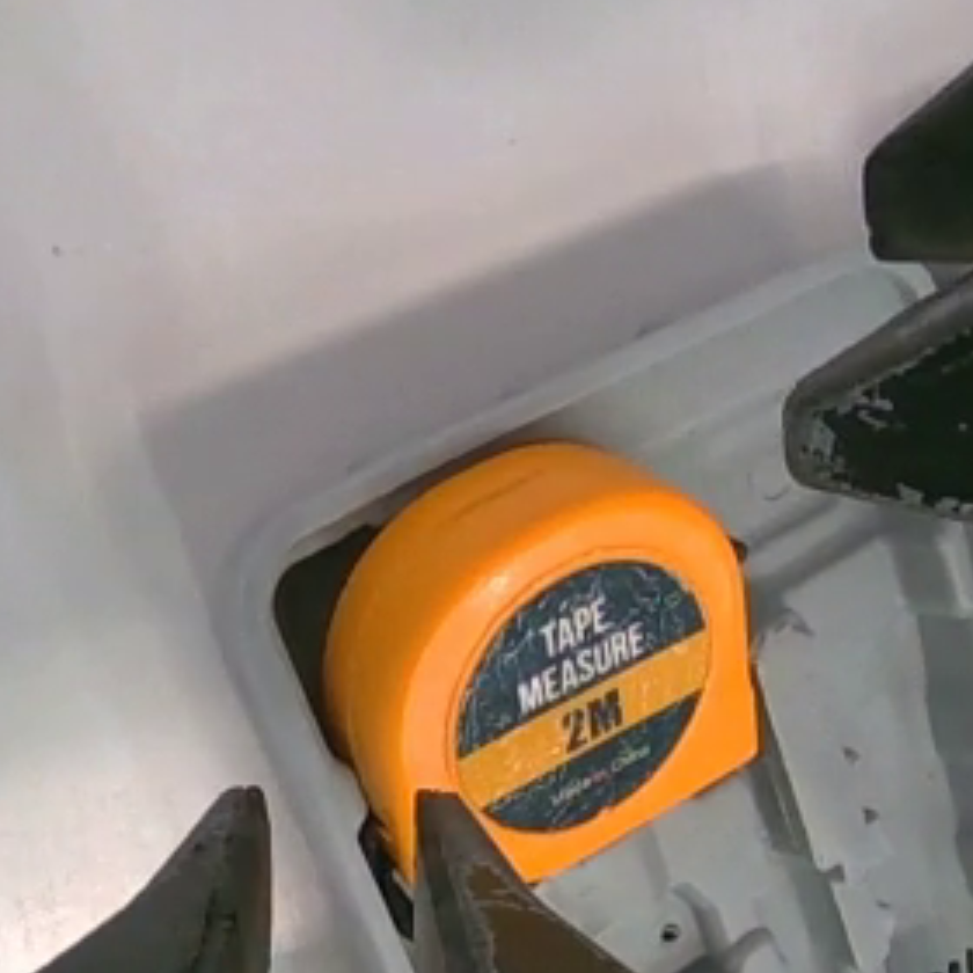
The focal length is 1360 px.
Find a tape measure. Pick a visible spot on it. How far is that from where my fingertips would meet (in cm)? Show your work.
Where the fingertips would meet: at (337, 831), depth ≈ 14.9 cm
Tape measure: at (536, 644), depth ≈ 17.1 cm
Forward = object depth - fingertip depth = 17.1 - 14.9 = 2.2 cm
Right of the fingertips ≈ 2.5 cm
Down from the fingertips ≈ -2.1 cm
Straight-line distance = √(forward² + right² + down²) = √(2.2² + 2.5² + (-2.1)²) = 3.9 cm
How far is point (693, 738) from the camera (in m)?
0.194
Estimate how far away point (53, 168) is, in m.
0.174
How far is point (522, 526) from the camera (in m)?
0.166
